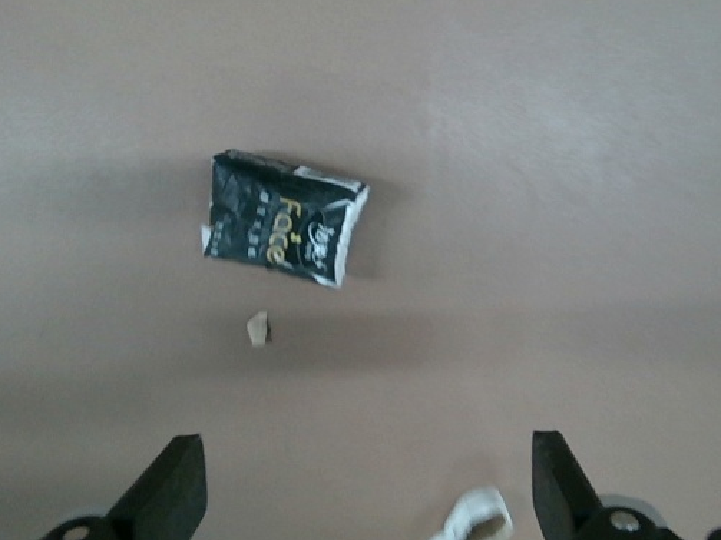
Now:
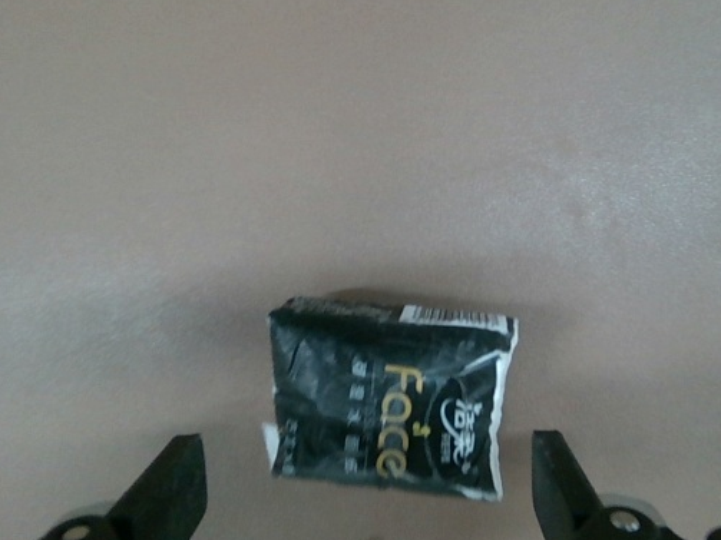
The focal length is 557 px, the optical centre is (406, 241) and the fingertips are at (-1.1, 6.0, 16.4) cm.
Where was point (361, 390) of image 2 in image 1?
[264, 210]
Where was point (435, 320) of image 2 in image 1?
[315, 176]
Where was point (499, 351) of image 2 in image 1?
[348, 200]
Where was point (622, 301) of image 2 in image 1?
[441, 188]
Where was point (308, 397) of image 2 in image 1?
[231, 209]
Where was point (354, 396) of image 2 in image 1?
[259, 212]
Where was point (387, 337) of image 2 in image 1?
[283, 181]
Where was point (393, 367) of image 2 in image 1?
[284, 199]
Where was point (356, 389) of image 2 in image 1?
[260, 208]
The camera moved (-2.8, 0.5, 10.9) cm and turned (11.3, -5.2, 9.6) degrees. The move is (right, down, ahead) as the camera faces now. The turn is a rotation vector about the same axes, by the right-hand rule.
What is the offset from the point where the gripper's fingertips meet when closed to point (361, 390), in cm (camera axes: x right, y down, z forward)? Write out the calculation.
Same point in image 1: (264, 210)
Lens distortion: small
Without the rotation = (264, 210) rotated by (-11.3, 5.2, -9.6) degrees = (321, 339)
Disparity in y = 339 - 390 = -51 px
Pixels from centre = 339 - 241 = 98 px
Depth = (focal length · move down - pixels from centre · move ahead) / disparity = (557 · 0.5 - 98 · 10.9) / (-51) = (278.5 - 1068.2) / (-51) = -789.7 / (-51) = 15.5 cm
Right of the camera = (x - centre x) · depth / focal length = (361 - 406) · 15.5 / 557 = -1.3 cm
Down from the camera = (y - centre y) · depth / focal length = (390 - 241) · 15.5 / 557 = 4.1 cm
From the fingertips = (right, down, depth) - fingertips = (-1.3, 4.1, 15.5) - (-1.1, 6.0, 16.4) = (-0.2, -1.9, -0.9) cm
Between the fingers? no
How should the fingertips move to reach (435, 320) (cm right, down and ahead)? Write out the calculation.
Same point in image 1: (315, 176)
Lens distortion: small
Without the rotation = (315, 176) rotated by (-11.3, 5.2, -9.6) degrees = (366, 298)
Disparity in x = 366 - 435 = -69 px
Pixels from centre = 366 - 406 = -40 px
Depth = (focal length · move right - pixels from centre · move ahead) / disparity = (557 · (-2.8) - (-40) · 10.9) / (-69) = (-1559.6 - (-436)) / (-69) = -1123.6 / (-69) = 16.3 cm
Right of the camera = (x - centre x) · depth / focal length = (435 - 406) · 16.3 / 557 = 0.8 cm
Down from the camera = (y - centre y) · depth / focal length = (320 - 241) · 16.3 / 557 = 2.3 cm
From the fingertips = (right, down, depth) - fingertips = (0.8, 2.3, 16.3) - (-1.1, 6.0, 16.4) = (1.9, -3.7, -0.1) cm
Between the fingers? no
